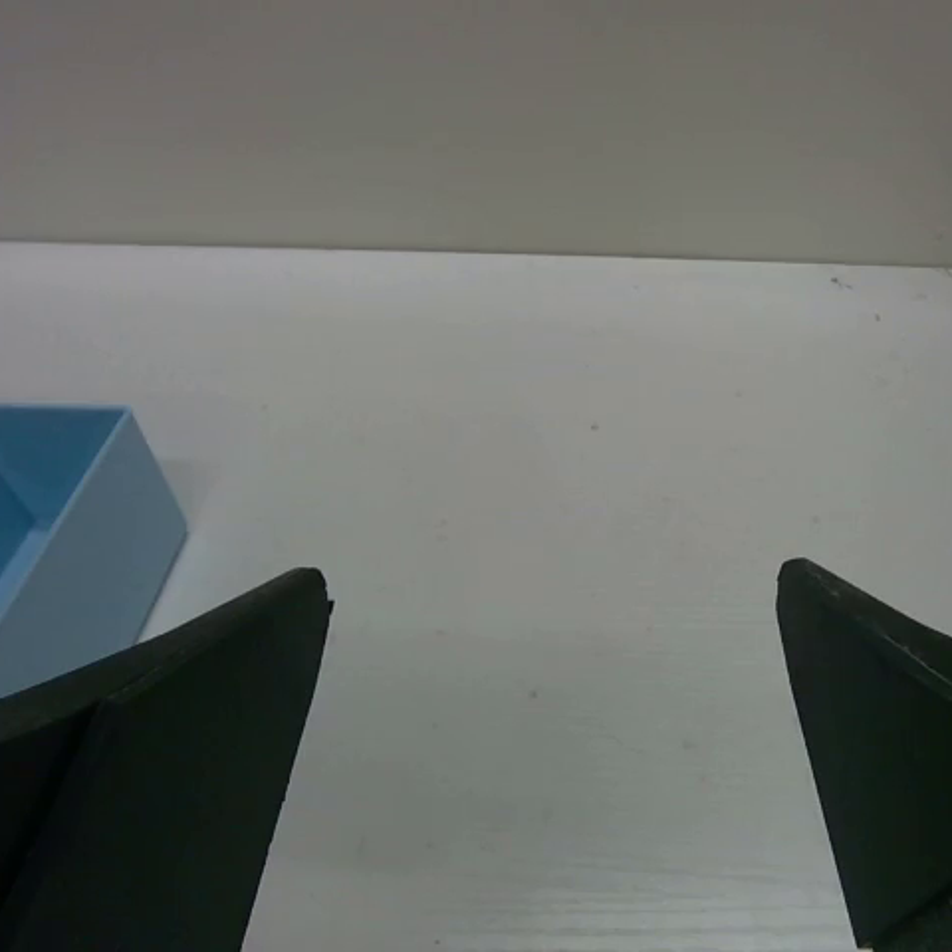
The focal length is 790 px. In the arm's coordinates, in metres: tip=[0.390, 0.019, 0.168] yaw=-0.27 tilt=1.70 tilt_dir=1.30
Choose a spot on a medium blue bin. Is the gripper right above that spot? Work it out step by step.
Medium blue bin: at (62, 516)
Spot straight below the gripper: (562, 884)
Gap right in the picture ≈ -0.170 m
Gap up in the picture ≈ 0.092 m
Picture right, in the arm's axes = (cos(yaw), sin(yaw)) = (cos(-0.27), sin(-0.27)) = (0.964, -0.267)
Picture up, in the arm's axes = (-sin(yaw), cos(yaw)) = (0.267, 0.964)
Move = gap right × picture right + gap up × picture up = -0.170 × (0.964, -0.267) + 0.092 × (0.267, 0.964) = (-0.139, 0.134) m
Goal = tip + move = (0.390, 0.019) + (-0.139, 0.134) = (0.251, 0.153) m
Length of the move = √((-0.139)² + 0.134²) = 0.193 m
Lined up (within 0.02 m)? 0.193 ≥ 0.02, so no
